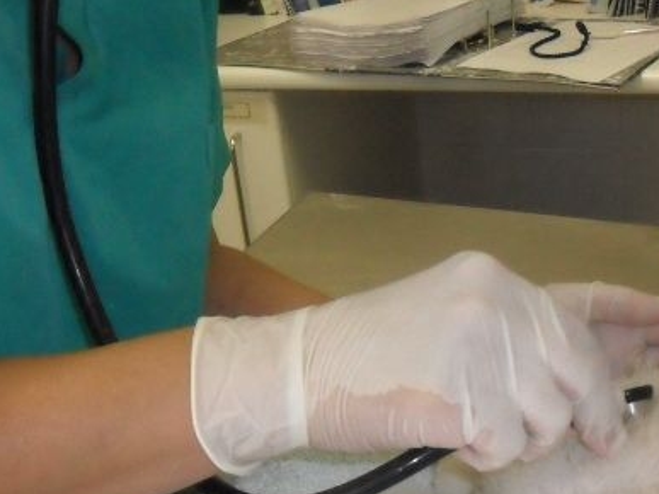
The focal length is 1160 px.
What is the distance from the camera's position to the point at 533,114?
264cm

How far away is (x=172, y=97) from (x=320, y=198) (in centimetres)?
73

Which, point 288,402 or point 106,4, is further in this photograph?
point 106,4

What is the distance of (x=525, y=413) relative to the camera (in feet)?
2.54

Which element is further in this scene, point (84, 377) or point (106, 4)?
point (106, 4)

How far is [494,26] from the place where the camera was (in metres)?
2.13

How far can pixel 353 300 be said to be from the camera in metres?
0.79

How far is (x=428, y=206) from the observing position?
1.72 m

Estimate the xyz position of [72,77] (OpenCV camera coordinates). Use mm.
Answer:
(-199, -132, 966)

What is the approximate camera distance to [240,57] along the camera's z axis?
2.14 metres

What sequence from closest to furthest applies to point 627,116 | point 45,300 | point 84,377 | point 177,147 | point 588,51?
point 84,377 → point 45,300 → point 177,147 → point 588,51 → point 627,116

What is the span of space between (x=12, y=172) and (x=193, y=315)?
28 centimetres

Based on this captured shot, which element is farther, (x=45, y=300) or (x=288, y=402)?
(x=45, y=300)

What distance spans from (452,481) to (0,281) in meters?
0.38

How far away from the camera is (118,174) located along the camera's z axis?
1.02m

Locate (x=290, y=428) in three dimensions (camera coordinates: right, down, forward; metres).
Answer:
(-0.03, 0.12, 0.76)

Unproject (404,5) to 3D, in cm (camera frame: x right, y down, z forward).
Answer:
(14, -43, 210)

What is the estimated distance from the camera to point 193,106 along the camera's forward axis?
3.62 feet

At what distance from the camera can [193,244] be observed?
109cm

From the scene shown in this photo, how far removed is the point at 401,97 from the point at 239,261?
5.09 feet

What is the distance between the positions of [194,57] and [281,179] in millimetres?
1088

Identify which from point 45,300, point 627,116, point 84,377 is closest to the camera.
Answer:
point 84,377

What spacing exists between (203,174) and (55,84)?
24cm
